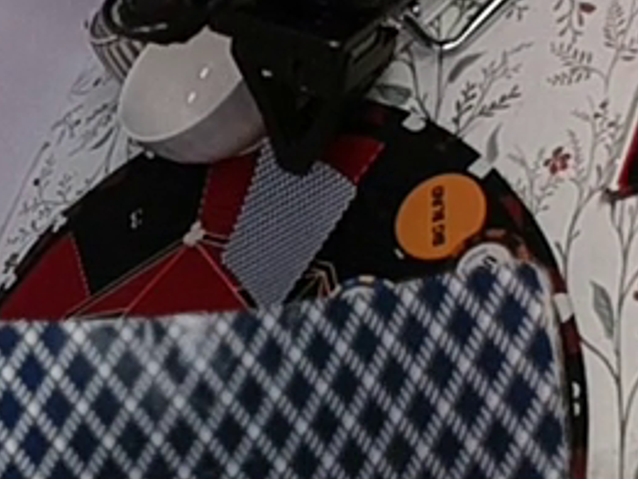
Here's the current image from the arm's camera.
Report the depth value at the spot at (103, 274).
54.1 centimetres
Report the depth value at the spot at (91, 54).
73.5 centimetres
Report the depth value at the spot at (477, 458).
6.2 centimetres
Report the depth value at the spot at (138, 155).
59.2 centimetres
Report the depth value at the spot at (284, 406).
6.2 centimetres
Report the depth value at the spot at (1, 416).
6.1 centimetres
